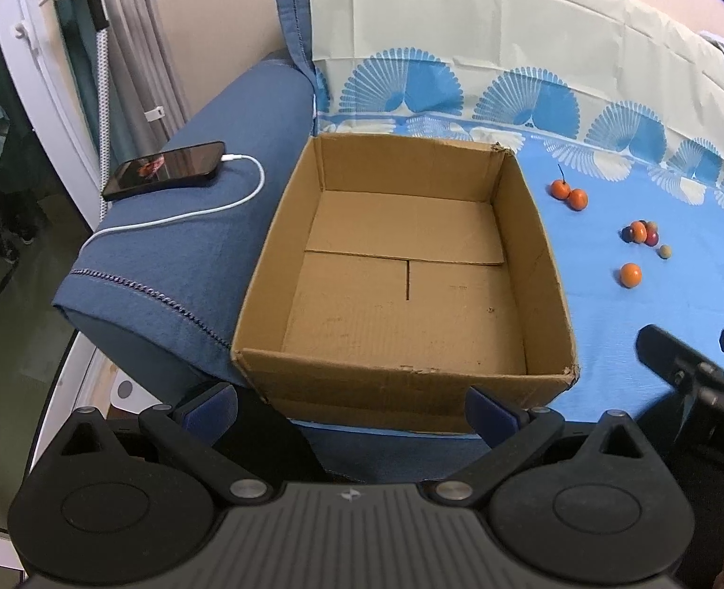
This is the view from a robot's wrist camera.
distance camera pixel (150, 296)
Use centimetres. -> I'd say 27.0 centimetres.
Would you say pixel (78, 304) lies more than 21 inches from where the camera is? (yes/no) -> No.
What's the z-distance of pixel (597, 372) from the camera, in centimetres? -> Roughly 36.0 centimetres from the viewpoint.
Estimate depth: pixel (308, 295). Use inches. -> 16.3 inches from the camera.
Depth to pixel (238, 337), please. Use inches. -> Roughly 10.5 inches from the viewpoint.
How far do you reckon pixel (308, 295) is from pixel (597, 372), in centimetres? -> approx 37.7 centimetres
